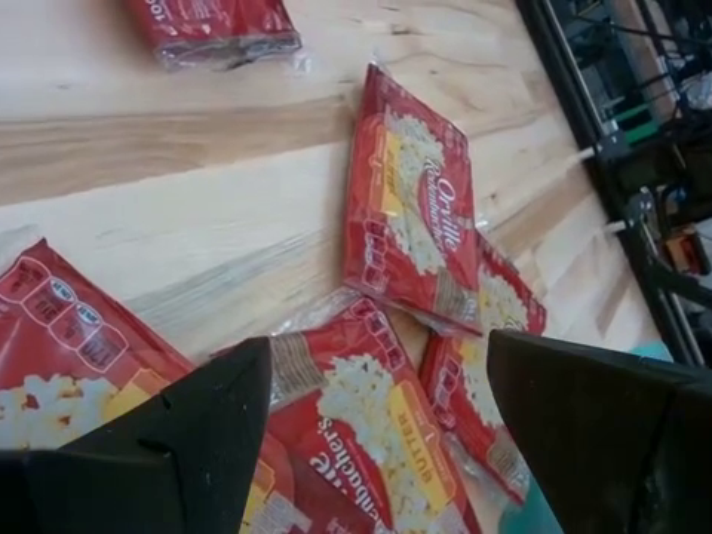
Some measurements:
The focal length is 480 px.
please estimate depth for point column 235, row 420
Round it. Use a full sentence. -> The distance between the lens and point column 235, row 420 is 3 inches.
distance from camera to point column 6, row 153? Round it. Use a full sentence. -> Point column 6, row 153 has a depth from the camera of 6 inches.
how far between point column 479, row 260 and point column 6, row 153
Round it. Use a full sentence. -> The straight-line distance between point column 479, row 260 and point column 6, row 153 is 11 inches.
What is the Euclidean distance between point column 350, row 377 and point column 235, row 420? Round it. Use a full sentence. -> The vector from point column 350, row 377 to point column 235, row 420 has a length of 6 inches.
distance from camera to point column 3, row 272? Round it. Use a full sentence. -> Point column 3, row 272 has a depth from the camera of 5 inches.
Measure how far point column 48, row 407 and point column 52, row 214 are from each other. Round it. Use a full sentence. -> The 3D distance between point column 48, row 407 and point column 52, row 214 comes to 3 inches.
